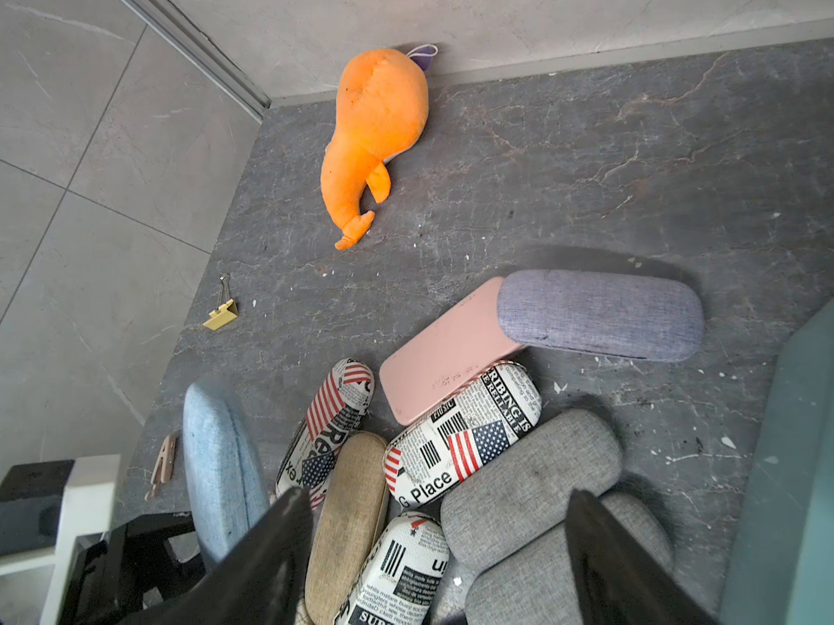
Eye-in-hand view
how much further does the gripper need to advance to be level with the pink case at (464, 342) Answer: roughly 234 millimetres
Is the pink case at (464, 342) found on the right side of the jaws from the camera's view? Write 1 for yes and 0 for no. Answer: 1
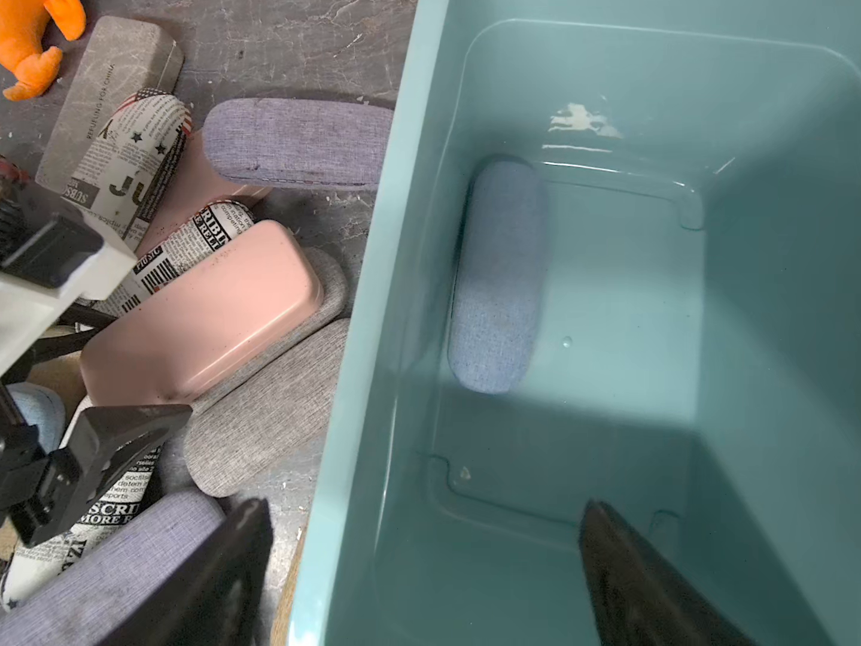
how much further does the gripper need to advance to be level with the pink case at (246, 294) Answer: roughly 178 millimetres
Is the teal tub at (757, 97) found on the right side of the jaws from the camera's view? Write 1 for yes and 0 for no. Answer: 1
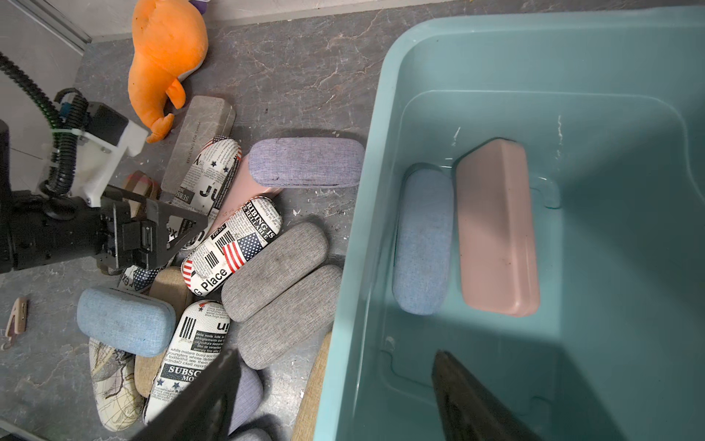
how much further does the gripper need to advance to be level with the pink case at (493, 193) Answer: roughly 166 millimetres
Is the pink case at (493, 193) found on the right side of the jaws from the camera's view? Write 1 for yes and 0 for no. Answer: 1
